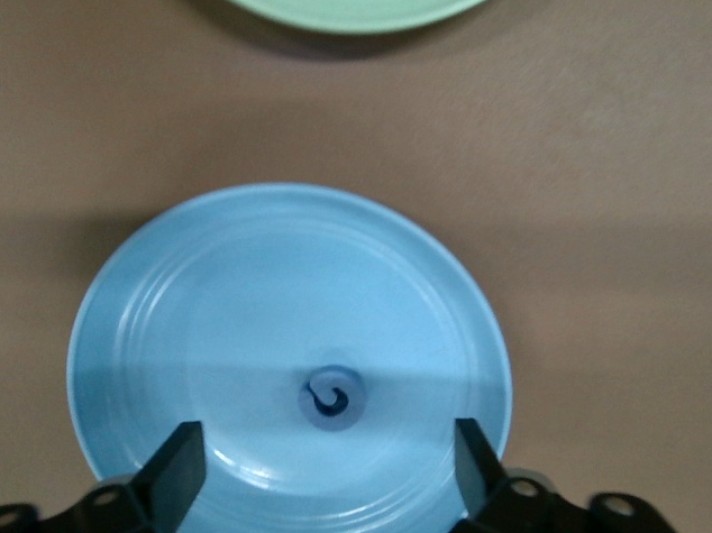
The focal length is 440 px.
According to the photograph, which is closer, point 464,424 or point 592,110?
point 464,424

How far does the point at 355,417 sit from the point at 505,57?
17.7 cm

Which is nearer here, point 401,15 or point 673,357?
point 401,15

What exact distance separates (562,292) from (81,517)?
0.651 ft

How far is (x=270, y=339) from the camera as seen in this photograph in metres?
0.21

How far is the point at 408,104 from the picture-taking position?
19.0 centimetres

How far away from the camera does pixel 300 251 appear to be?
198mm

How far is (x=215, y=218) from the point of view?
18.9 centimetres

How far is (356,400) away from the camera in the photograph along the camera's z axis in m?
0.21

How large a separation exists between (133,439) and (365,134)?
184 millimetres

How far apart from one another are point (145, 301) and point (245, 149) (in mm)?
83

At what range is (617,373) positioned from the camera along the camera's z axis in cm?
21.3

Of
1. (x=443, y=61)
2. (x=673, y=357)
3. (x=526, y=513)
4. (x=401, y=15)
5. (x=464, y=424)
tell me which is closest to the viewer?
(x=526, y=513)

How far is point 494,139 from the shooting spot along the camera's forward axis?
7.55 inches

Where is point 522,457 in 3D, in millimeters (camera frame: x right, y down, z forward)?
(87, 100, 225)

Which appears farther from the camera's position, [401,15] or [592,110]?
[592,110]

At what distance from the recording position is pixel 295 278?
202mm

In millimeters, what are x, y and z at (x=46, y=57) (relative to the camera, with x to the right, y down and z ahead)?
(-135, -91, 190)

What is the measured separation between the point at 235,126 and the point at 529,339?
0.561ft

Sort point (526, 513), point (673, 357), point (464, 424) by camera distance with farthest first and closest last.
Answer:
1. point (673, 357)
2. point (464, 424)
3. point (526, 513)

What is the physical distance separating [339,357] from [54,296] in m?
0.14

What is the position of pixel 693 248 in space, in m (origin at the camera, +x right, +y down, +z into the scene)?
(0.157, -0.008, 0.199)

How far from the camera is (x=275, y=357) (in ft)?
0.69
